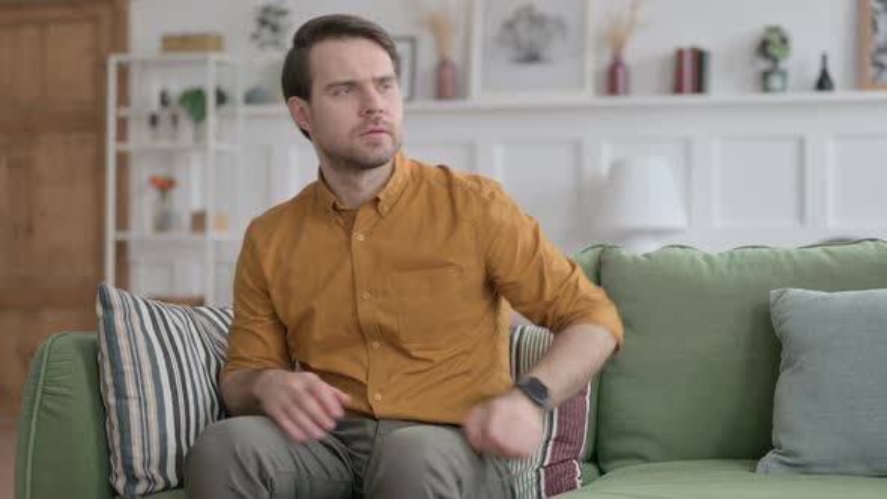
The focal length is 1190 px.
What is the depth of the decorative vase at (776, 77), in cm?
544.1
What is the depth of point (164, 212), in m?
6.039
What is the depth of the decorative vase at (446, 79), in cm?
581.6
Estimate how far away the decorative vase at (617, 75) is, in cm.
559.8
